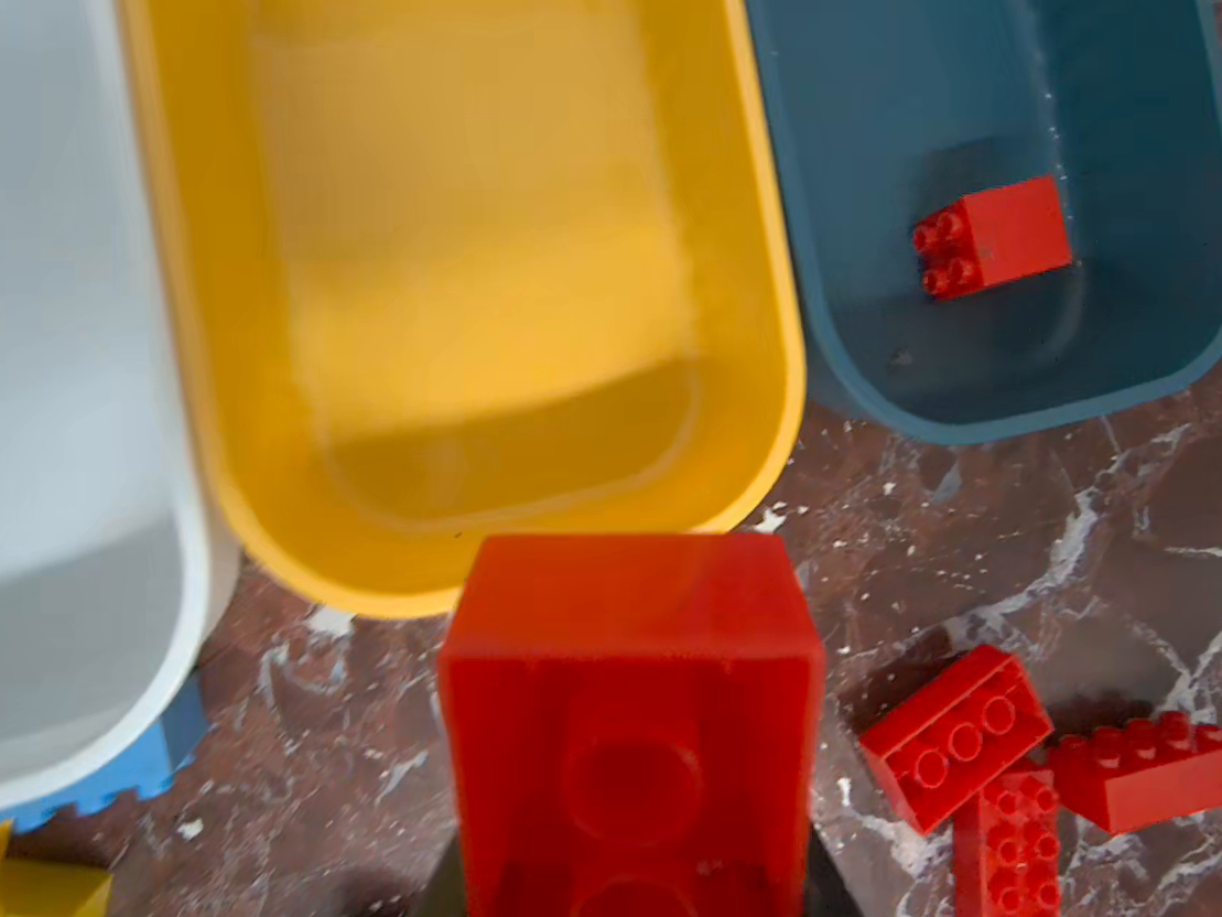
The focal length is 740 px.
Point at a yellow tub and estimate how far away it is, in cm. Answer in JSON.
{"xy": [455, 226], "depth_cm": 26.2}
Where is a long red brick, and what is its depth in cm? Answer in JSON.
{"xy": [631, 683], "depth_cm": 5.6}
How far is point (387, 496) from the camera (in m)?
0.252
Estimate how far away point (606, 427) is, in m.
0.269
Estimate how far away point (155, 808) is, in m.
0.239
